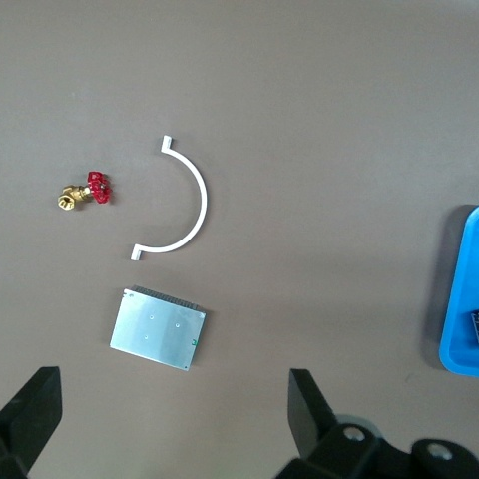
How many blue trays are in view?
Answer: Just one
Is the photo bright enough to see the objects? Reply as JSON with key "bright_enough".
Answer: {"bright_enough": true}
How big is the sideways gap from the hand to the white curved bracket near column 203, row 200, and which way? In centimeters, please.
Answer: Right 1.6 cm
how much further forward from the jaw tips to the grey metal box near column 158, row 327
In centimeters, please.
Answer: 42.8 cm
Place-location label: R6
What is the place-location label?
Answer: The place-location label is R6.
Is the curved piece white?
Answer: Yes, the curved piece is white.
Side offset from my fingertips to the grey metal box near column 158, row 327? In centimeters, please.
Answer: Left 5.4 cm
